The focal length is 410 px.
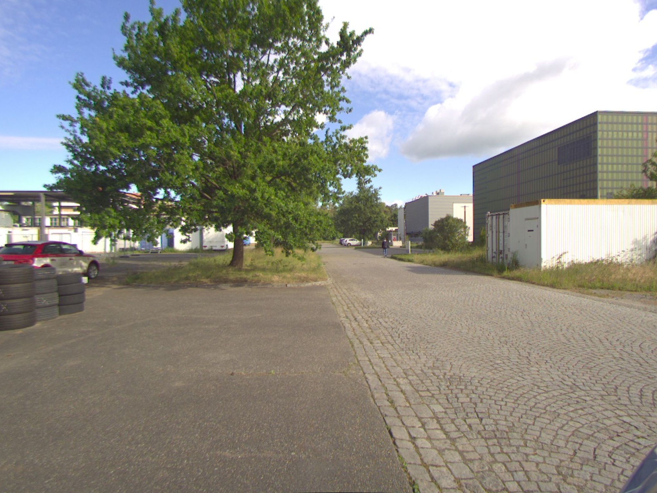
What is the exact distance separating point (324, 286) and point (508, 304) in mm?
6005

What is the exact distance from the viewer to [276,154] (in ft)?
40.0

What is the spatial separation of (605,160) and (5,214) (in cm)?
6194

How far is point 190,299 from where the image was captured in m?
10.3

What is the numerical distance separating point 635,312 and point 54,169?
14925mm

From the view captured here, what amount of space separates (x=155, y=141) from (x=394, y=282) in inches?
328

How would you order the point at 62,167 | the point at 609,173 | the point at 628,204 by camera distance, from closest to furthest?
the point at 62,167 < the point at 628,204 < the point at 609,173

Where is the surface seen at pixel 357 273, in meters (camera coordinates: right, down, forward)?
(1.30, 1.15, 17.99)

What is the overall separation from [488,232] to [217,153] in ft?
44.2

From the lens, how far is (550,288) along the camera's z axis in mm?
11359

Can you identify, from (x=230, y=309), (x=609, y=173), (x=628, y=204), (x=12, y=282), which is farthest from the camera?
(x=609, y=173)

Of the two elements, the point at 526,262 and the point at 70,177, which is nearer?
the point at 70,177

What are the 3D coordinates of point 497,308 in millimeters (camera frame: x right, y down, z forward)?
(3521, 1249, 8401)

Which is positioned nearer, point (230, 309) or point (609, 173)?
point (230, 309)

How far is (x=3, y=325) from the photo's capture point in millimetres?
7115

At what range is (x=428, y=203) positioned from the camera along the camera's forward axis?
236 ft

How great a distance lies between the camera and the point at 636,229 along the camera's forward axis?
14979 mm

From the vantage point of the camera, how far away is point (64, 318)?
8.10 meters

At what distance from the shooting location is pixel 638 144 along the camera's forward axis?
29457 mm

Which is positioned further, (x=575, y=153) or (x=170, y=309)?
(x=575, y=153)

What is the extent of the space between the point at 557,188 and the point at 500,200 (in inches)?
413

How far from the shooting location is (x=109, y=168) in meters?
13.6

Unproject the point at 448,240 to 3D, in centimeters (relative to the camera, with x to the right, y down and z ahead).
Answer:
(945, -43, 3163)
